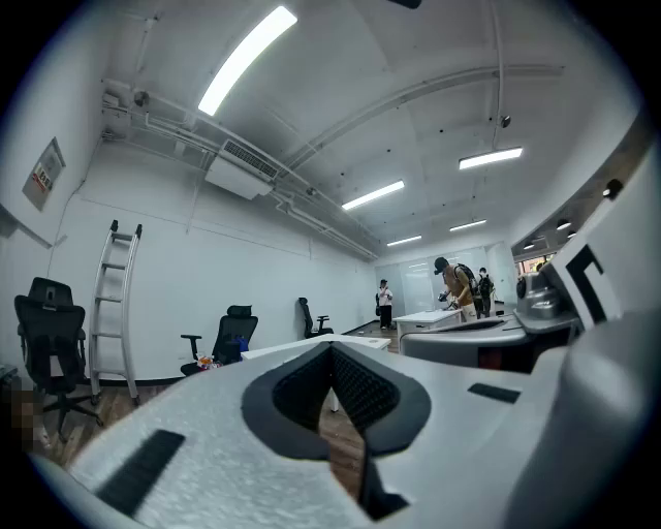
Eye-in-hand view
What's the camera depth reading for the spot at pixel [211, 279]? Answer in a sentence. The spot at pixel [211, 279] appears at a camera distance of 1.95 meters.
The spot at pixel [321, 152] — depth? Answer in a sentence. The distance between the camera and the spot at pixel [321, 152] comes out to 2.48 meters.
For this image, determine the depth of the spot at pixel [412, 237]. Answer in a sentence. The z-distance from the camera to the spot at pixel [412, 237] is 4.92 meters.
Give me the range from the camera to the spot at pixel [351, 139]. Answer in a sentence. The distance from the camera to the spot at pixel [351, 139] is 2.27 meters.
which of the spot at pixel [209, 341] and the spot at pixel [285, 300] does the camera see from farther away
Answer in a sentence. Between the spot at pixel [209, 341] and the spot at pixel [285, 300], the greater distance from the camera belongs to the spot at pixel [285, 300].
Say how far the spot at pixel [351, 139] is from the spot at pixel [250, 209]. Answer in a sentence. The distance separating the spot at pixel [351, 139] and the spot at pixel [250, 209] is roughly 2.23 meters.
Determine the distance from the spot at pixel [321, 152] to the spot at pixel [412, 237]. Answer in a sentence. The actual distance between the spot at pixel [321, 152] and the spot at pixel [412, 237] is close to 4.00 meters.
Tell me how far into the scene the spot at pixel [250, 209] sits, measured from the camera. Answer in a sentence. The spot at pixel [250, 209] lies at roughly 2.70 meters from the camera.
